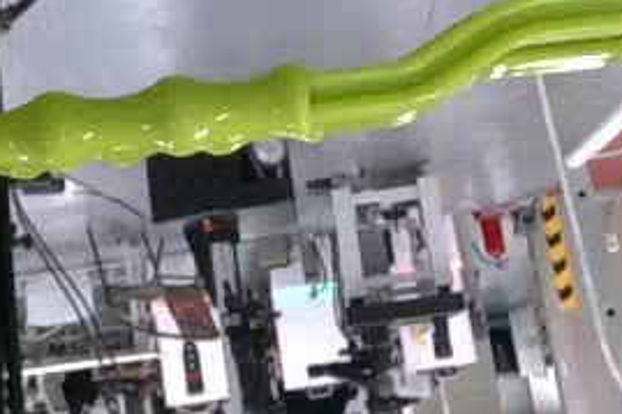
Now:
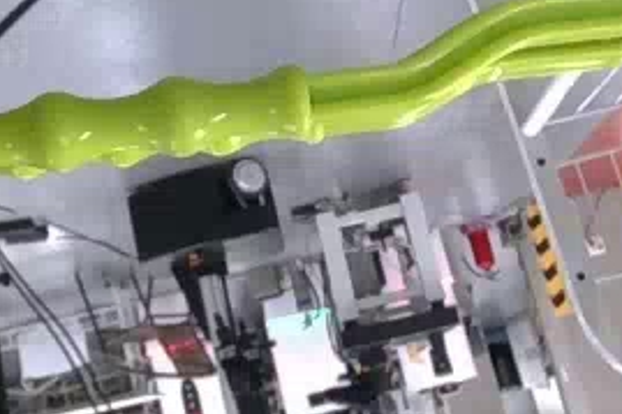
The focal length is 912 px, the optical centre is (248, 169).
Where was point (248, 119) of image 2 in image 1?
moved
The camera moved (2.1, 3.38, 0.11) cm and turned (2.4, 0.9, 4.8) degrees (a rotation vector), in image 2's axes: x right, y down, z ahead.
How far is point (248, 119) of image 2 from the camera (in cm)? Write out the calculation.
Same point in image 1: it moved, so can't triangulate
Estimated depth ~ 16.3 cm
